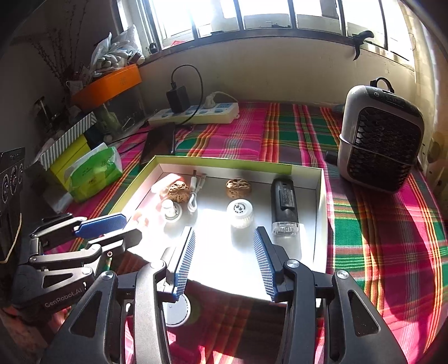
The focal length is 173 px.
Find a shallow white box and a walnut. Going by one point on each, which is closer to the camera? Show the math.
Shallow white box: at (321, 212), depth: about 15.3 cm
Walnut: at (238, 188), depth: about 19.5 cm
Compare the depths: 15.3 < 19.5
Answer: shallow white box
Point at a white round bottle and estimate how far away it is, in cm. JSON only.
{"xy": [239, 212], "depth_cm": 17.7}
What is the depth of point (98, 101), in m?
0.368
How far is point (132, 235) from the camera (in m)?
0.135
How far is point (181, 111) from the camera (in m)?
0.418
